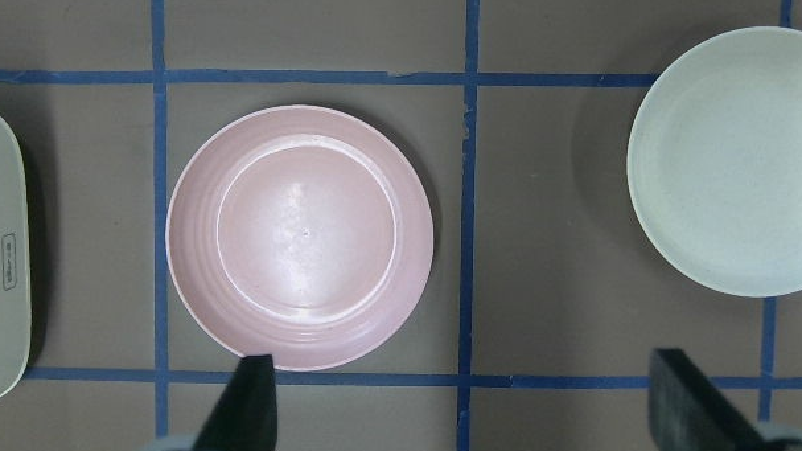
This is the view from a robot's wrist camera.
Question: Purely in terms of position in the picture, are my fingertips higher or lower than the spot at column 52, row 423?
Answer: The fingertips are higher in the picture.

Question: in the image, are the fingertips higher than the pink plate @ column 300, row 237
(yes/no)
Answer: No.

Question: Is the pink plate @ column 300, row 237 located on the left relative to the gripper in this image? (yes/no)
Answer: yes

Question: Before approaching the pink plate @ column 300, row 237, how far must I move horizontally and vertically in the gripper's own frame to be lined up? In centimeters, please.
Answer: Move 10.2 cm left and 5.2 cm down.

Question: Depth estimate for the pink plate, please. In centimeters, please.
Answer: The camera is 48.6 cm from the pink plate.

